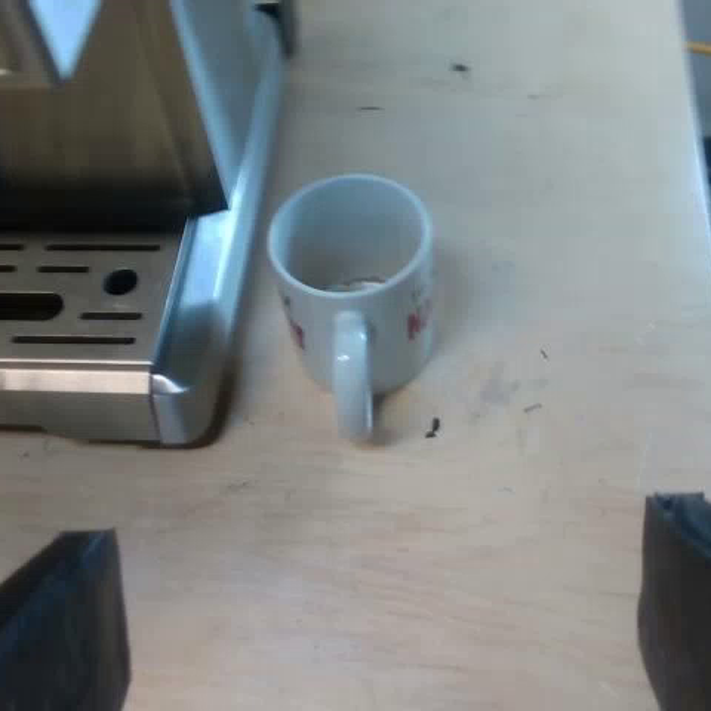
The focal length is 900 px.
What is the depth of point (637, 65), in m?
0.644
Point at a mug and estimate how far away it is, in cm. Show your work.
Pixel: (350, 245)
Opposite edges: (332, 178), (394, 392)
Size in the image = √((394 − 332)² + (392 − 178)²) = 223 px
True size ≈ 12.2 cm
Depth = focal length × true size / size in the image = 900 × 12.2 / 223 = 49.2 cm
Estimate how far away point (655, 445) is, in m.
0.482
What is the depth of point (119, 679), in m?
0.107
